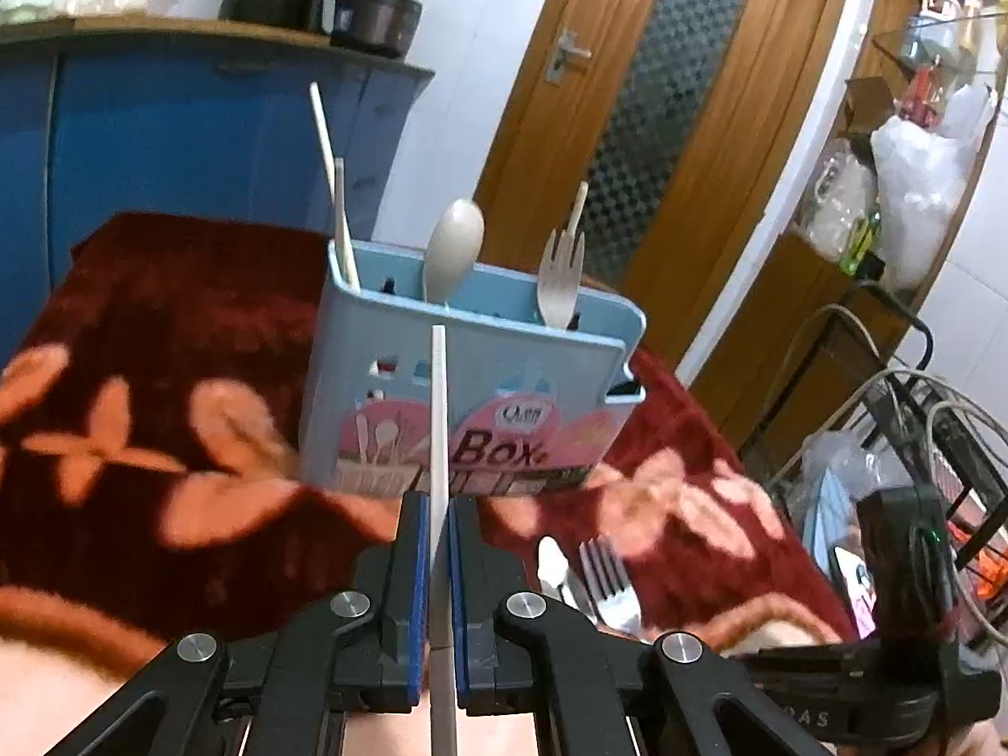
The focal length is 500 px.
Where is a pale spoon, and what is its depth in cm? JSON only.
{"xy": [455, 247], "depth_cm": 24.6}
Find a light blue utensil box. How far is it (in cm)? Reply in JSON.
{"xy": [463, 407], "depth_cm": 23.2}
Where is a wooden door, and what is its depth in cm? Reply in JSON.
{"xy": [664, 94], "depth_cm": 119.3}
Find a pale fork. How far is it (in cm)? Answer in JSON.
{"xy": [559, 279], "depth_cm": 27.3}
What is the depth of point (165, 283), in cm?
34.0
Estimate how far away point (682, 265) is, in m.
1.425
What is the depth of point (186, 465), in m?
0.244
